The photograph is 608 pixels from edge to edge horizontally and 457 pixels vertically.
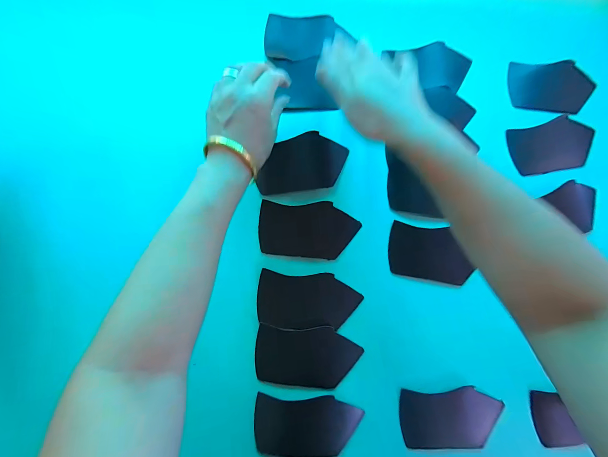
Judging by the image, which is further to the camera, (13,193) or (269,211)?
(13,193)

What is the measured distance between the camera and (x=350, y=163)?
1.324ft

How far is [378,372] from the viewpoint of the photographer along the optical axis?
372 millimetres

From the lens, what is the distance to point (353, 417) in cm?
36.6

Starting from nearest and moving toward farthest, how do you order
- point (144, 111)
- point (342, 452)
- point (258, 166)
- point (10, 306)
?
point (258, 166), point (342, 452), point (10, 306), point (144, 111)

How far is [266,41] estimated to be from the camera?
423mm

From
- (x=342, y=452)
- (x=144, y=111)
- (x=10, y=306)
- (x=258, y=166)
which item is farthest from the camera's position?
(x=144, y=111)

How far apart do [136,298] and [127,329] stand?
0.025 metres

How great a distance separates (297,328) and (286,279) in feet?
0.208

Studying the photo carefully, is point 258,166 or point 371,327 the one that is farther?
point 371,327

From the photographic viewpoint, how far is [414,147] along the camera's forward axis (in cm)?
27.1

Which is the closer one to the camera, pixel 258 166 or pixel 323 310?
pixel 258 166

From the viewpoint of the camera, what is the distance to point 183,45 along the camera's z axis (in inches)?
24.73

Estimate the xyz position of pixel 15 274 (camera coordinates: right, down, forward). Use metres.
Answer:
(-0.448, 0.072, 0.457)

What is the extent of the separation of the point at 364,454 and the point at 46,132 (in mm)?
682

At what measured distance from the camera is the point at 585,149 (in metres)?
0.423

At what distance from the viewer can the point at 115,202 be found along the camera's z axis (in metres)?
0.620

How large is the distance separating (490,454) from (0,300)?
71.9 centimetres

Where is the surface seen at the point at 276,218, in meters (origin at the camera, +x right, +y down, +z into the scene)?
(-0.036, -0.014, 0.384)

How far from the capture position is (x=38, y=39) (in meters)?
0.493

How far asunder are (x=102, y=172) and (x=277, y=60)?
0.419 metres

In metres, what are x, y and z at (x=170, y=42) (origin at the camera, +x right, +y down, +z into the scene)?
(-0.280, -0.390, 0.616)

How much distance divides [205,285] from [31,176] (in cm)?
44.0
